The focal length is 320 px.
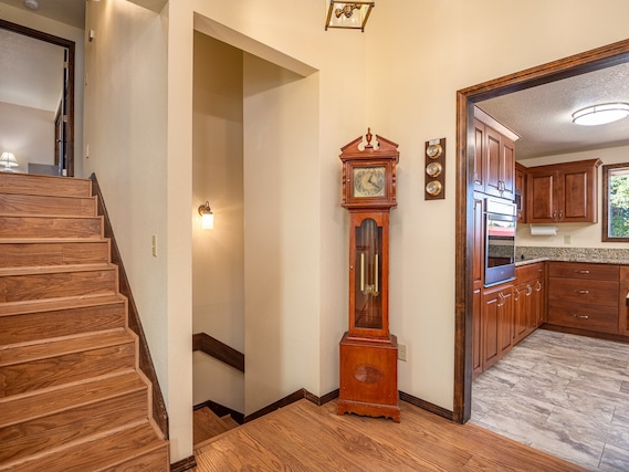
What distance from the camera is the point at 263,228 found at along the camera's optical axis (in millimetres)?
2912

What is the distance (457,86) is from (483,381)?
2539mm

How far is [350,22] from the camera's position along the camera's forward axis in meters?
1.62

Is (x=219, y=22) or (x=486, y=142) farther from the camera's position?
(x=486, y=142)

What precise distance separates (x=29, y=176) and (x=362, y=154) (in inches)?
116

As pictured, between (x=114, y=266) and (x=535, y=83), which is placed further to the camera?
(x=114, y=266)

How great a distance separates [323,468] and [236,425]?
6.95 feet

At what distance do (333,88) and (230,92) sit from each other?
1.79 meters

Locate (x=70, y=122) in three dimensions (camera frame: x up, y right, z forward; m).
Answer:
(1.53, -3.29, 4.22)

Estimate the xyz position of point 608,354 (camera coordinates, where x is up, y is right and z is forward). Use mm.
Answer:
(-1346, 3337, 3792)

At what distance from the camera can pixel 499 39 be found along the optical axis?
2086mm

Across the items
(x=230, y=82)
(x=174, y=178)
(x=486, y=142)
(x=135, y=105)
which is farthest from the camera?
(x=230, y=82)

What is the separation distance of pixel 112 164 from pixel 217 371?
2570 millimetres

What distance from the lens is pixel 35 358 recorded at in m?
1.76

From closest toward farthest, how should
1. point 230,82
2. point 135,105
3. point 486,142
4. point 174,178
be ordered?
point 174,178 < point 135,105 < point 486,142 < point 230,82

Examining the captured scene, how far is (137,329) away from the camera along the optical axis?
81.8 inches

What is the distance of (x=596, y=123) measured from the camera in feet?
11.7

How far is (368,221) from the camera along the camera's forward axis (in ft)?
7.89

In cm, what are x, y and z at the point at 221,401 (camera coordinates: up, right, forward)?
(-198, -111, 381)

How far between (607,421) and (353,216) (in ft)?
7.62

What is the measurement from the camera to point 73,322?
6.74 ft

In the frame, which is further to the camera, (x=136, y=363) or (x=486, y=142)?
(x=486, y=142)

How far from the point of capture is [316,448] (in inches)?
75.6
